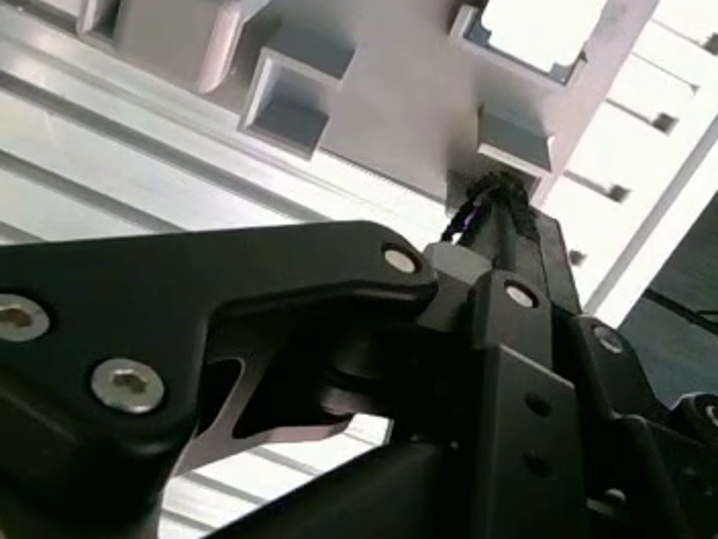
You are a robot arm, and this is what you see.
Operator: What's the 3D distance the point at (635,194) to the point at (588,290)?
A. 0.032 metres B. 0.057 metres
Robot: B
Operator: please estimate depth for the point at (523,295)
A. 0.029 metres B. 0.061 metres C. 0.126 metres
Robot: C
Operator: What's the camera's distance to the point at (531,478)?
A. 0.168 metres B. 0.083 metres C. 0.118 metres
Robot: B
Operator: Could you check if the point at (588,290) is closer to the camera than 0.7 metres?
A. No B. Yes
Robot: B
